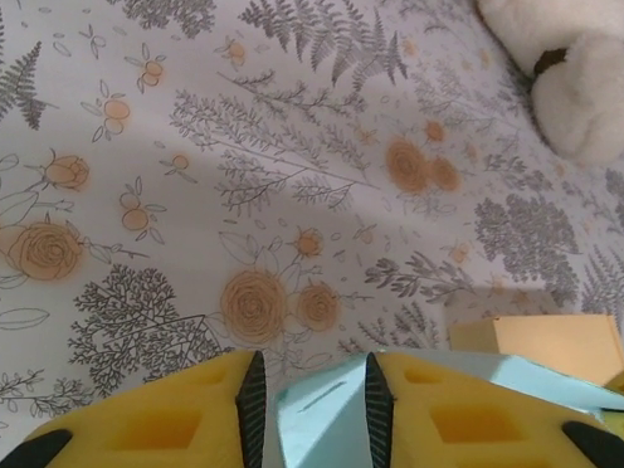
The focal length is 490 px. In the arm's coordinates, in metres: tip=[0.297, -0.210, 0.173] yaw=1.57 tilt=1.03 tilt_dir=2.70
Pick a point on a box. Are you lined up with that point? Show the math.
Box: pixel (578, 345)
Going straight down, the gripper lands at: (106, 402)
Gap right in the picture ≈ 0.307 m
Gap up in the picture ≈ 0.038 m
Picture right, in the arm's axes = (cos(yaw), sin(yaw)) = (cos(1.57), sin(1.57)) = (0.001, 1.000)
Picture up, in the arm's axes = (-sin(yaw), cos(yaw)) = (-1.000, 0.001)
Move = gap right * picture right + gap up * picture up = 0.307 * (0.001, 1.000) + 0.038 * (-1.000, 0.001) = (-0.038, 0.307) m
Target = tip + move = (0.297, -0.210) + (-0.038, 0.307) = (0.259, 0.097) m
Distance to move = sqrt((-0.038)^2 + 0.307^2) = 0.309 m
Lined up (within 0.02 m)? 0.309 >= 0.02, so no
